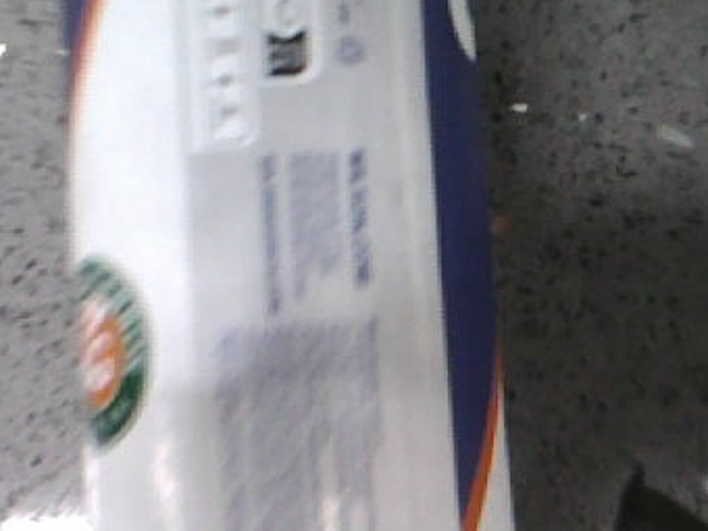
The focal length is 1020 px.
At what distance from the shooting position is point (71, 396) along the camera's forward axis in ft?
0.755

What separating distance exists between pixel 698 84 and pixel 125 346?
136 mm

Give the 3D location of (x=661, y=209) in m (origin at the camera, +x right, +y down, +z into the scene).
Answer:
(0.063, -0.011, 0.217)

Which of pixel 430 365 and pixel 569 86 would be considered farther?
pixel 569 86

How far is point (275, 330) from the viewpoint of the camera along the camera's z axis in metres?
0.136

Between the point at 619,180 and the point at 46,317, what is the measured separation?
12.9 cm

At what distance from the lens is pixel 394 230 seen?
0.465 feet

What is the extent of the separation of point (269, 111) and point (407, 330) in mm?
35

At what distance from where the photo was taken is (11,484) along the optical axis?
0.231 meters

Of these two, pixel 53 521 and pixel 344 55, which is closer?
pixel 344 55

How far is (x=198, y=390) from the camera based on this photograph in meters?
0.136

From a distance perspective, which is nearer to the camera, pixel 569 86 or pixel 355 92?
pixel 355 92

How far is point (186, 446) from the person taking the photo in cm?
13.6

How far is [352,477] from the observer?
137 millimetres

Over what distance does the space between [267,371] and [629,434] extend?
10.7 centimetres

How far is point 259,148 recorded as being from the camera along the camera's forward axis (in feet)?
0.452

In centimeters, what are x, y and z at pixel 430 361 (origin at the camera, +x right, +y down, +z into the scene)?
(1.0, 1.3, 14.3)

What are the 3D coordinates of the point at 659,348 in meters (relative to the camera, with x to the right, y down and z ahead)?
(0.062, 0.017, 0.216)

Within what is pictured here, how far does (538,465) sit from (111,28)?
0.129 m

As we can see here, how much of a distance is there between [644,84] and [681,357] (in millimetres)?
56

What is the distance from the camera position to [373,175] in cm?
14.1
